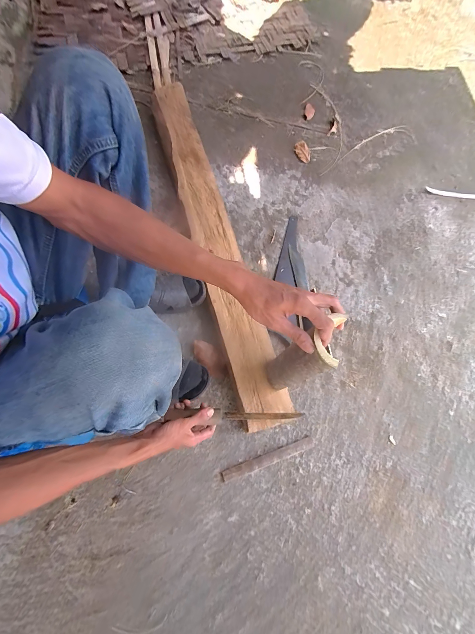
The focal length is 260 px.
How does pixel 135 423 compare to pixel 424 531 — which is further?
pixel 424 531

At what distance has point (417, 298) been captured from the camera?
76.2cm

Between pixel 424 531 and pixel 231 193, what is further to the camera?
pixel 231 193

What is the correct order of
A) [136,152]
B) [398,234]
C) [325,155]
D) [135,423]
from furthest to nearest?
[325,155] → [398,234] → [136,152] → [135,423]

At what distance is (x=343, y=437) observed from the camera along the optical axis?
638 millimetres

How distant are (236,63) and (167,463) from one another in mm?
1384

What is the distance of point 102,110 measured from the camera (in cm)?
31.6

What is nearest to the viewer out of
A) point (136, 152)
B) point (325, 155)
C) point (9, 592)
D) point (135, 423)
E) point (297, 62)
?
point (135, 423)

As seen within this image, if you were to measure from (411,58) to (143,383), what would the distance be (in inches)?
64.33

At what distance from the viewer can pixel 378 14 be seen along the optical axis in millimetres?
1143

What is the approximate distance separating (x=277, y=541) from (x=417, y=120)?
1429 mm

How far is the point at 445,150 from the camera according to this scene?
958 mm

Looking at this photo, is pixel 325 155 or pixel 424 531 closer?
pixel 424 531

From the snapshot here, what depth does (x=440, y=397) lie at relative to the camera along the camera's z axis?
681mm

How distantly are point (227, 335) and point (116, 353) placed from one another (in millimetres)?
459

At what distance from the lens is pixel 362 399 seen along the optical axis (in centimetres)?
66.9

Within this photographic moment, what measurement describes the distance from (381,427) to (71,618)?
76.4 cm

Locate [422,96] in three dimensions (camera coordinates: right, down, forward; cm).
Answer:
(73.5, -87.7, 103.3)

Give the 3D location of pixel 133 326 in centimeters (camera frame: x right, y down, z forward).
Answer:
(-8.6, 0.8, 21.4)

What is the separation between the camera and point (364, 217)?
2.757ft

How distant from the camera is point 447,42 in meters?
1.126

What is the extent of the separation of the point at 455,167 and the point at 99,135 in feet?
3.831

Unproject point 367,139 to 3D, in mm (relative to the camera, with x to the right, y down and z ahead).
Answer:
(465, -632, 927)
